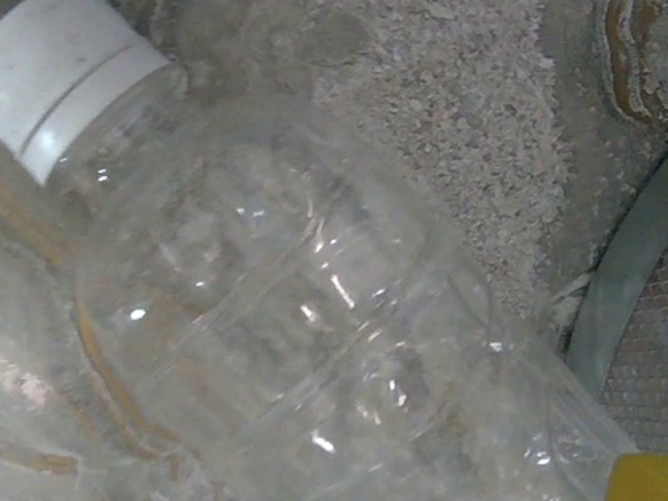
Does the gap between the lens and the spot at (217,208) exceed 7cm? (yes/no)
Yes

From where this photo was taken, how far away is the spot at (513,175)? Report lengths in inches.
Roughly 6.2in

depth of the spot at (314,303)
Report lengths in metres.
Roughly 0.154m

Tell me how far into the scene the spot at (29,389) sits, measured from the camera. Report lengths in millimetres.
Roughly 142mm

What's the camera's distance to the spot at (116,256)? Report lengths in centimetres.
Roughly 13.7cm

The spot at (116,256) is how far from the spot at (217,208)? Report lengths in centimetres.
Roughly 2.5cm

